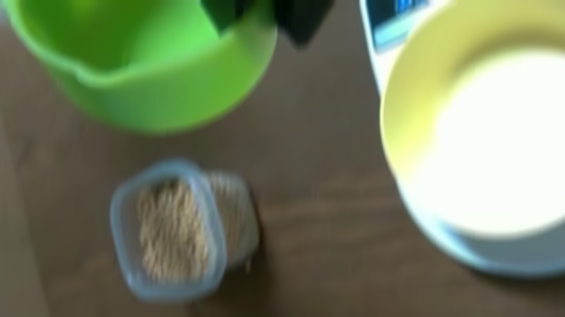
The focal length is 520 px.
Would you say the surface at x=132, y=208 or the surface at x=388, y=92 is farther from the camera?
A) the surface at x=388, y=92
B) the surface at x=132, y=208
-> B
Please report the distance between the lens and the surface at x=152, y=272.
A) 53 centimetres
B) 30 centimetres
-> A
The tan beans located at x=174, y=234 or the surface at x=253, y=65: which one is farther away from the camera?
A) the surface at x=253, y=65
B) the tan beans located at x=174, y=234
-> B
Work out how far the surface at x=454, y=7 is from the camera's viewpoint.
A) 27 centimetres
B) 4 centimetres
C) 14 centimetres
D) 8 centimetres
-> A
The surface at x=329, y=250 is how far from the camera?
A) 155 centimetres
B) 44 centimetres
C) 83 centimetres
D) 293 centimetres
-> B
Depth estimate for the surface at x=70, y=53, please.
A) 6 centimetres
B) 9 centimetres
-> B
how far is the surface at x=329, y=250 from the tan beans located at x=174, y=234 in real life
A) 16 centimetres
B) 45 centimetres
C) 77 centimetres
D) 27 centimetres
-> A
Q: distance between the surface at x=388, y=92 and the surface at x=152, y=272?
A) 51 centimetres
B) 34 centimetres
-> B
